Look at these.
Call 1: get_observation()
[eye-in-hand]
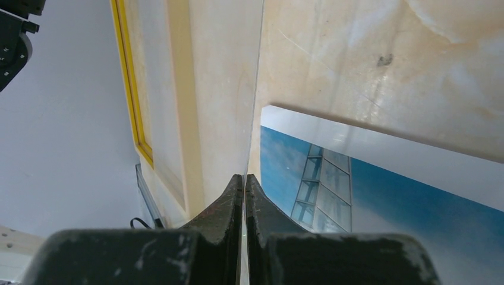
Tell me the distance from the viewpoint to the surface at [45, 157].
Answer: I'd estimate 23.3 inches.
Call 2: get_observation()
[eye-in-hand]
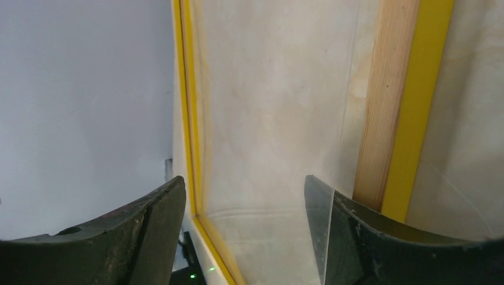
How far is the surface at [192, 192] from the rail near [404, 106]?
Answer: Around 15.4 inches.
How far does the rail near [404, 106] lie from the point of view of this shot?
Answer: Approximately 3.6 inches.
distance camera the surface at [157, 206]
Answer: About 3.9 inches from the camera.
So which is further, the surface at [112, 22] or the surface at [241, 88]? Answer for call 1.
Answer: That's the surface at [112, 22].
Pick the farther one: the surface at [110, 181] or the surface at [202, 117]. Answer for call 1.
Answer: The more distant is the surface at [110, 181].
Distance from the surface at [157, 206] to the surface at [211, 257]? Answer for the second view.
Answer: Best guess: 11.5 inches.
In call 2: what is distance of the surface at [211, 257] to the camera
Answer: It's roughly 14.1 inches from the lens.
